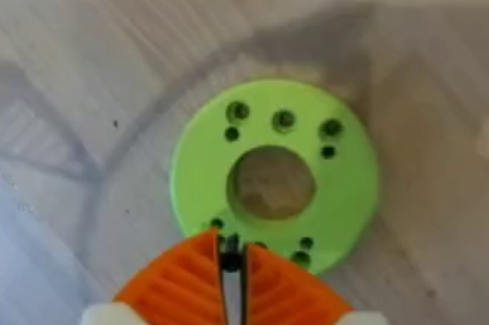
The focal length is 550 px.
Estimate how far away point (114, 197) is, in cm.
26.4
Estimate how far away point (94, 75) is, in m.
0.246
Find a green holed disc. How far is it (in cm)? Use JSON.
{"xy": [279, 114], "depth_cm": 22.1}
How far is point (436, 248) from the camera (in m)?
0.244
